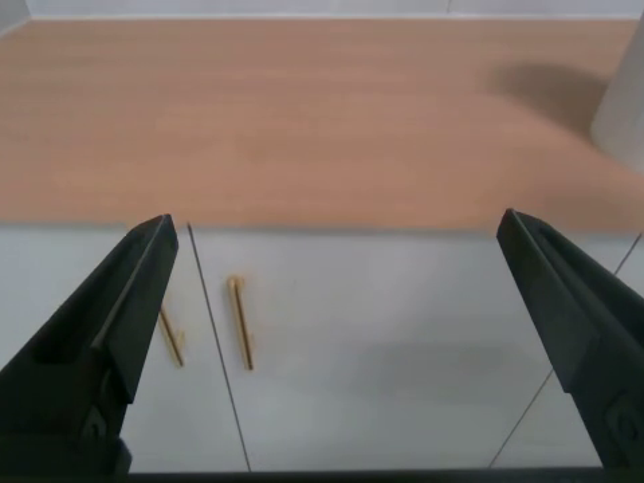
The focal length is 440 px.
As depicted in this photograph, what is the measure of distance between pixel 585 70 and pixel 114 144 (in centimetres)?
61.0

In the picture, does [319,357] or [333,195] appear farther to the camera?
[319,357]

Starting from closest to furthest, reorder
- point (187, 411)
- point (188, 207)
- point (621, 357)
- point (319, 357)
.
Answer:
point (621, 357), point (188, 207), point (319, 357), point (187, 411)

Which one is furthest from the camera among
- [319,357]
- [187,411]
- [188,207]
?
[187,411]

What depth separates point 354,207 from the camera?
0.358 m

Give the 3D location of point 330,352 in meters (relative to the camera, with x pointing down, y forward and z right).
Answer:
(0.124, 0.488, 0.009)

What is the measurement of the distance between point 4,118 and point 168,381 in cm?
36.7

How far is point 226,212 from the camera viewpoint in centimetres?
35.1

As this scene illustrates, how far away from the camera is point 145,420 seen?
0.636m

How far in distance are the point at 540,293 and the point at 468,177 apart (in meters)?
0.301

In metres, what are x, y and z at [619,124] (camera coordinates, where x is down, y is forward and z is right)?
(-0.106, 0.398, 0.268)

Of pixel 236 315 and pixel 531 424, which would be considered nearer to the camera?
pixel 236 315

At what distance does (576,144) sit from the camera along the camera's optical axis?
43.8cm

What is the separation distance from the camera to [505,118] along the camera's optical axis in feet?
1.584

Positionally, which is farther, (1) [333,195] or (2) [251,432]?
(2) [251,432]

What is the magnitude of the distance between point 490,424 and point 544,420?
74 mm

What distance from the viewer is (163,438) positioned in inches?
27.16

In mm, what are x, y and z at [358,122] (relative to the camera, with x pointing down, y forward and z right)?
(-129, 473, 39)

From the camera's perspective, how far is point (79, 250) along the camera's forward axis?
365 mm

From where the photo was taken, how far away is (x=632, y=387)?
0.254 ft

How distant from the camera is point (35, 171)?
0.397 meters

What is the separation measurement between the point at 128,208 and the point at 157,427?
17.52 inches

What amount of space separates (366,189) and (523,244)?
0.863 ft
